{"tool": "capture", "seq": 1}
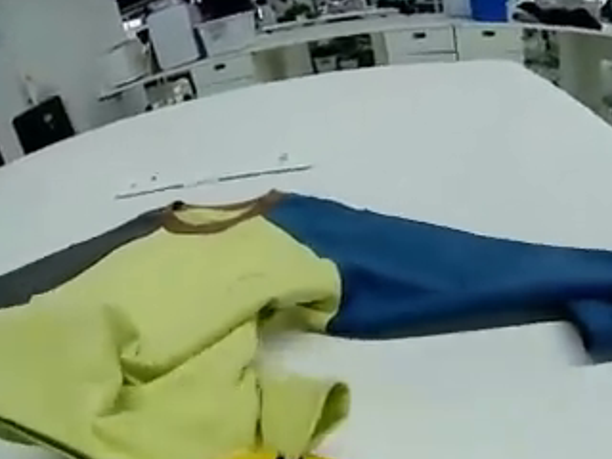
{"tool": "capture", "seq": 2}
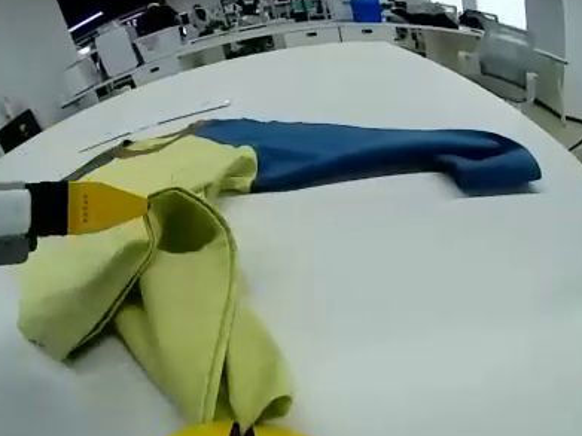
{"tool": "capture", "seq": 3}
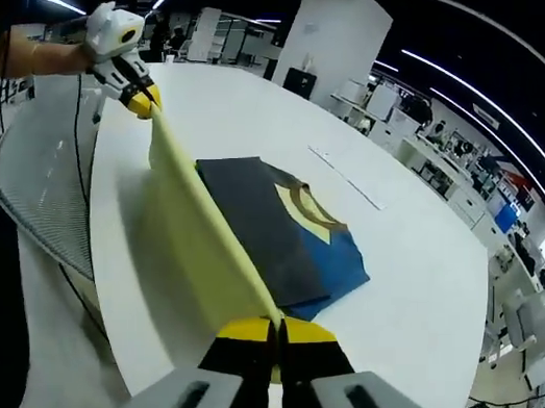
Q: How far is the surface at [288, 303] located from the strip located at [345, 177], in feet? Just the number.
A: 1.4
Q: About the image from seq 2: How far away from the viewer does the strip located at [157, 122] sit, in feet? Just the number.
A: 1.6
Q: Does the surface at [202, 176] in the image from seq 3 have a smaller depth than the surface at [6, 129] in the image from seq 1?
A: Yes
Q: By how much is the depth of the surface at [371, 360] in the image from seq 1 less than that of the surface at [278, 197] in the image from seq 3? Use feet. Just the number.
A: 0.5
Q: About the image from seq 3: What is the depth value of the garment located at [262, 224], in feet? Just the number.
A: 1.1
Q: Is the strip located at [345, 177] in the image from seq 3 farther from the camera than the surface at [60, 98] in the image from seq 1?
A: No
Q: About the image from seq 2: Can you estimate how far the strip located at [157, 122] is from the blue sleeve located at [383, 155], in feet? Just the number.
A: 1.3
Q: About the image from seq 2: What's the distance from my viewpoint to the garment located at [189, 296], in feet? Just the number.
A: 0.5
